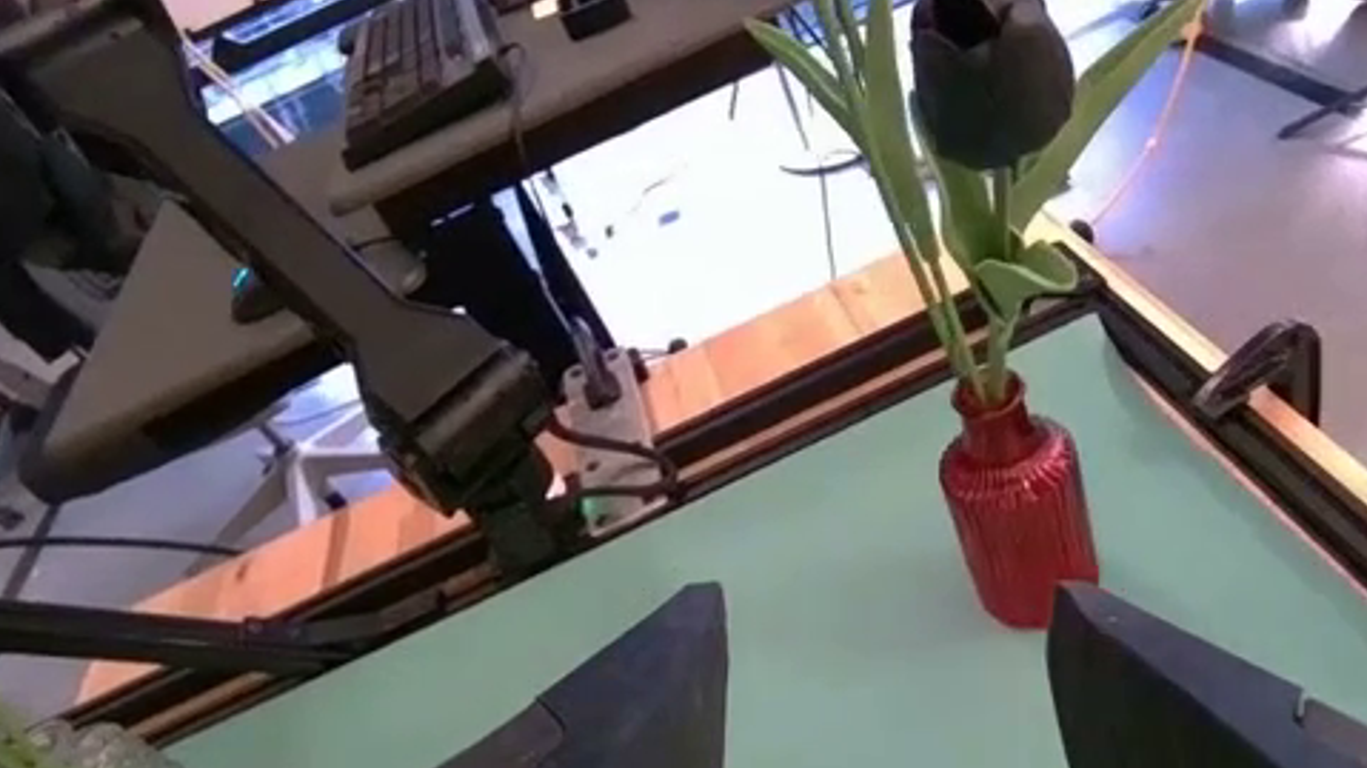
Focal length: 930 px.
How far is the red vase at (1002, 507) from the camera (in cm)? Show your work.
Physical span ≈ 5.5 cm
Endpoints: (955, 517), (1084, 492)
Span in the image = √((1084 - 955)² + (517 - 492)²) = 131 px
Distance = focal length · physical span / span in the image = 930 · 5.5 / 131 = 39.0 cm
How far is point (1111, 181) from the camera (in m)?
2.295
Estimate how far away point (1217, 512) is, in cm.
44.9
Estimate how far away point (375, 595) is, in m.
0.590
